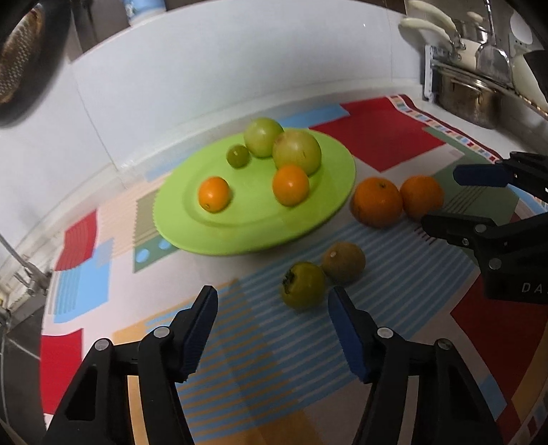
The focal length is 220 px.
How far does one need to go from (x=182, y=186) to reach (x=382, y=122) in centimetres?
31.9

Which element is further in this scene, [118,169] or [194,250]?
[118,169]

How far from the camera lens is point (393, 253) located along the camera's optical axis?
146 mm

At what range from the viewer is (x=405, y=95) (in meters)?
0.367

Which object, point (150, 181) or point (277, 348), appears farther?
point (150, 181)

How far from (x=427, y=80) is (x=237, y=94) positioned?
1.603 ft

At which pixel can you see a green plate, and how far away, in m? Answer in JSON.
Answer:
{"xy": [260, 227], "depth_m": 0.175}

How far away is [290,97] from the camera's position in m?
0.324

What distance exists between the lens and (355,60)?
324 mm

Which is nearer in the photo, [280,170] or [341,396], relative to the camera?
[341,396]

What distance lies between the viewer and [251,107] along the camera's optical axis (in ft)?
1.024

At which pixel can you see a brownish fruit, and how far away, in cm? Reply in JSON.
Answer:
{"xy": [343, 261], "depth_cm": 12.8}

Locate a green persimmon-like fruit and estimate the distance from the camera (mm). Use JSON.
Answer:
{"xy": [302, 285], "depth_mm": 120}

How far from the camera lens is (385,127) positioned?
0.960 feet

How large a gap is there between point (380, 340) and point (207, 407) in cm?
10.8

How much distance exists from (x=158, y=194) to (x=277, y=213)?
5.69 inches

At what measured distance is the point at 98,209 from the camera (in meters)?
0.266

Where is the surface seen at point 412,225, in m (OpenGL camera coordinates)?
(0.118, -0.001, -0.160)

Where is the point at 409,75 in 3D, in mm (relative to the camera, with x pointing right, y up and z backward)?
(344, 380, -385)

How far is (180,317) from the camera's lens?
0.265 ft
